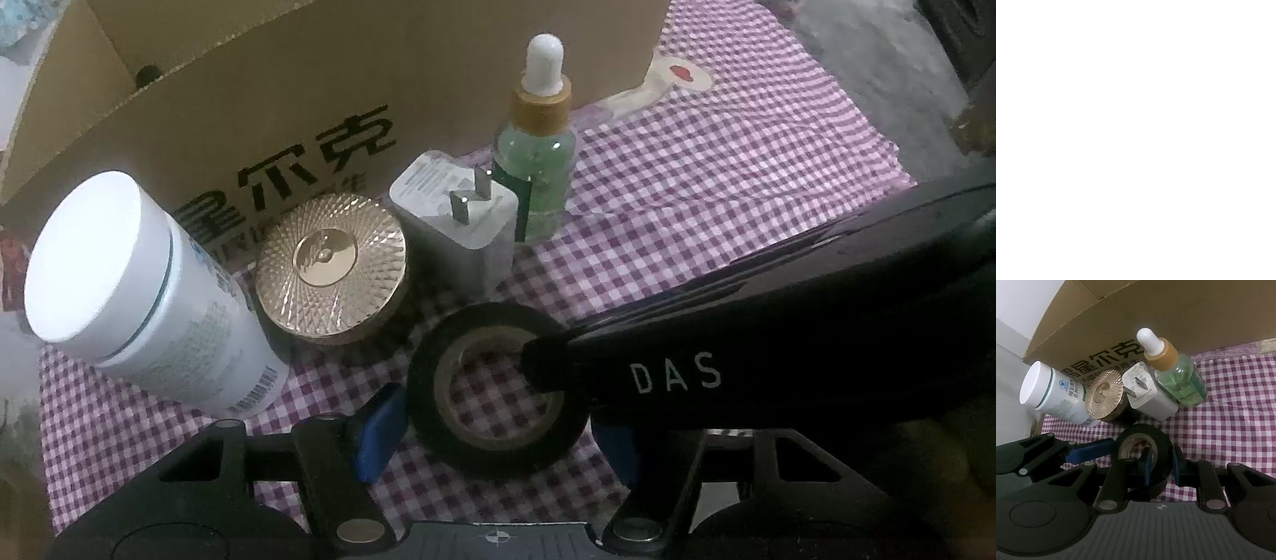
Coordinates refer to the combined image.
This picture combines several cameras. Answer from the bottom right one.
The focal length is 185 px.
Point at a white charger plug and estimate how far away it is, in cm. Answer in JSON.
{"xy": [1150, 394], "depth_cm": 15.0}
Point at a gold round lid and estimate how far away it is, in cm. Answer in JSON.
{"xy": [1105, 396], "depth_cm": 17.9}
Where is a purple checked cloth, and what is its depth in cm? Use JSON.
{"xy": [1274, 412], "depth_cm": 13.8}
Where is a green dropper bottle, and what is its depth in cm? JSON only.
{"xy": [1176, 372], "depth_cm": 12.8}
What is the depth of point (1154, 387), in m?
0.150
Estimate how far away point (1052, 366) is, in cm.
20.8
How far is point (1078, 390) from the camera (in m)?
0.197
